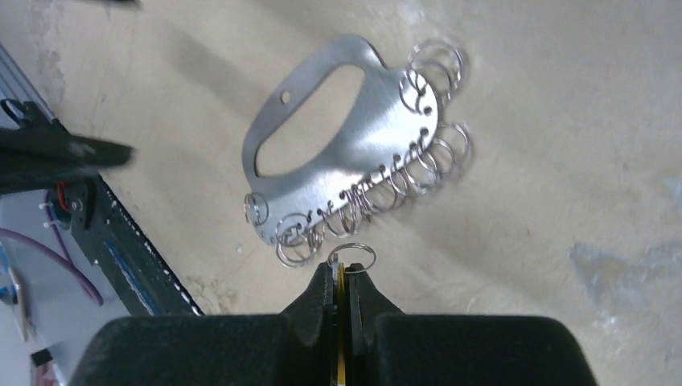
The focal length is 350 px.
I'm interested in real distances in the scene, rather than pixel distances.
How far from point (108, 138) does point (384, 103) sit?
329mm

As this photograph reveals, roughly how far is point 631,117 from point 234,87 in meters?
0.215

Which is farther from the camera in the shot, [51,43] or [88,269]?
[88,269]

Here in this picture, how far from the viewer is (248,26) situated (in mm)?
216

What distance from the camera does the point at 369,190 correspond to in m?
0.189

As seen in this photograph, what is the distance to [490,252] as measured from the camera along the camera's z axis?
0.158 metres

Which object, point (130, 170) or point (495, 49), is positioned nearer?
point (495, 49)

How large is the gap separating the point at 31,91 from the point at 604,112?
24.71 inches

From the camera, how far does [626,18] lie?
116 millimetres

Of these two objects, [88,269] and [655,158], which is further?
[88,269]

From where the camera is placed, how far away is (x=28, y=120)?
0.460 m

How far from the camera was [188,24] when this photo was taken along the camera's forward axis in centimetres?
25.0

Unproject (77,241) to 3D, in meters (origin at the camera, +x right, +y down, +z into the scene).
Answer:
(-0.357, 0.058, 0.457)

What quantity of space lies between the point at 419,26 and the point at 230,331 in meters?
0.159

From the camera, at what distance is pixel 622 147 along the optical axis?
123 mm

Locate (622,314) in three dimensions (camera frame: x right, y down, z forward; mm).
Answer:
(106, 45, 133)

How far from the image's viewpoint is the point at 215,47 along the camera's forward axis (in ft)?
0.779
